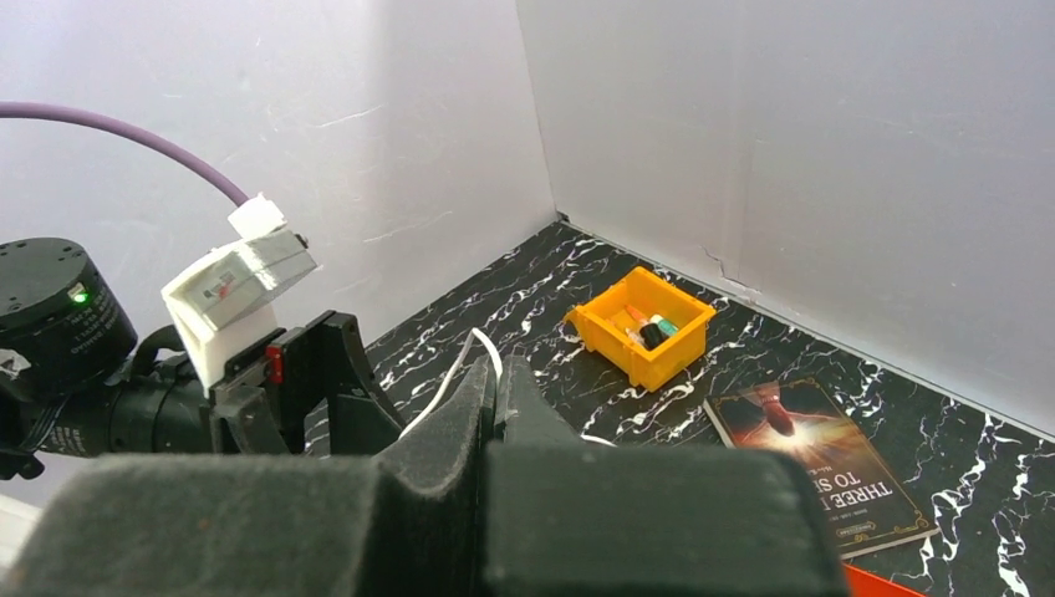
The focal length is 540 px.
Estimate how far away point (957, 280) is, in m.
0.57
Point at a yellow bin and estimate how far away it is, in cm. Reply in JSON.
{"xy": [646, 360], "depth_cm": 65.4}
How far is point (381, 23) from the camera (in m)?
0.73
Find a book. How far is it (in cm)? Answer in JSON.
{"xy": [781, 417], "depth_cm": 62.6}
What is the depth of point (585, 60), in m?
0.81
